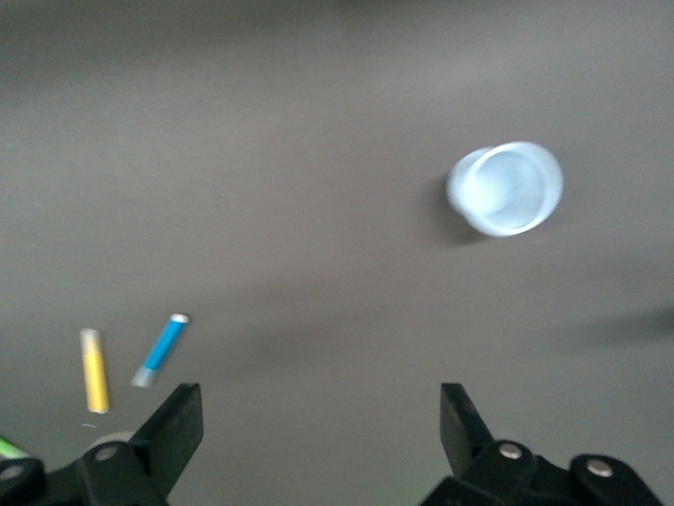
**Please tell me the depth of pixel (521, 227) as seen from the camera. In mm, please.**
~423 mm

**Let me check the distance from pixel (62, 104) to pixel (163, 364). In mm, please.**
~365 mm

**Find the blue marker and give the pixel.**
(161, 350)

